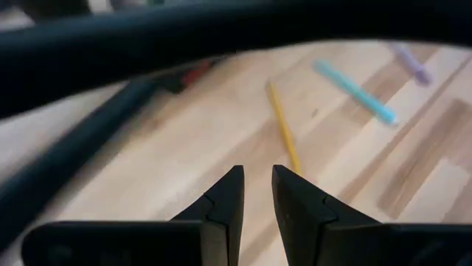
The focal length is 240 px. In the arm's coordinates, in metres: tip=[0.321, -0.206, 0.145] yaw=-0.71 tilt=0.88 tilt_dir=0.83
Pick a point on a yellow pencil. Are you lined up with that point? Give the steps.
Yellow pencil: at (285, 137)
Spot straight below the gripper: (243, 231)
Offset right in the picture ≈ 0.054 m
Offset up in the picture ≈ 0.112 m
Picture right, in the arm's axes = (cos(yaw), sin(yaw)) = (cos(-0.71), sin(-0.71)) = (0.758, -0.652)
Picture up, in the arm's axes = (-sin(yaw), cos(yaw)) = (0.652, 0.758)
Move = offset right × picture right + offset up × picture up = 0.054 × (0.758, -0.652) + 0.112 × (0.652, 0.758) = (0.114, 0.050) m
Goal = tip + move = (0.321, -0.206) + (0.114, 0.050) = (0.435, -0.156) m
Distance to move = √(0.114² + 0.050²) = 0.124 m
Lined up (within 0.02 m)? 0.124 ≥ 0.02, so no
